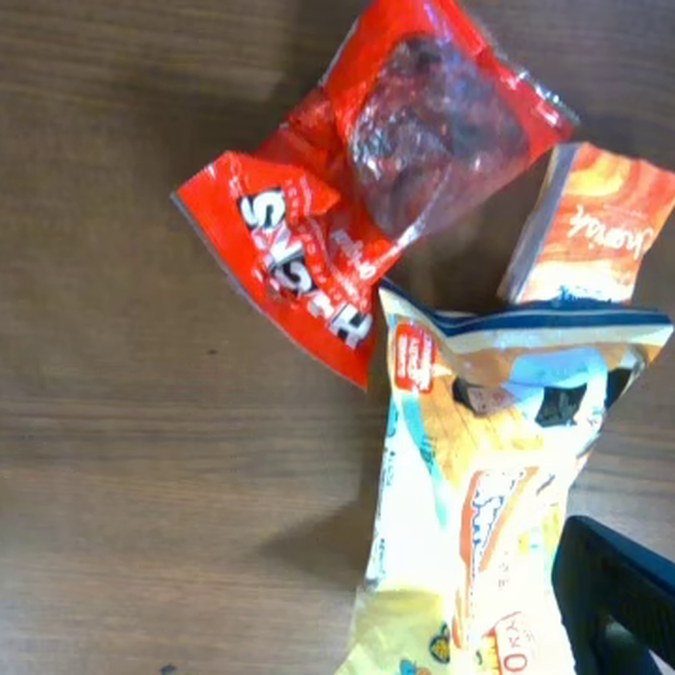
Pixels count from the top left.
**Which horizontal direction in the camera image points from the orange packet at (606, 203) toward the red snack packet at (428, 120): left or right?**
left

**With zero at the image's left edge, would a horizontal ruler reading at the red snack packet at (428, 120) exceed one at the orange packet at (606, 203)?**
no

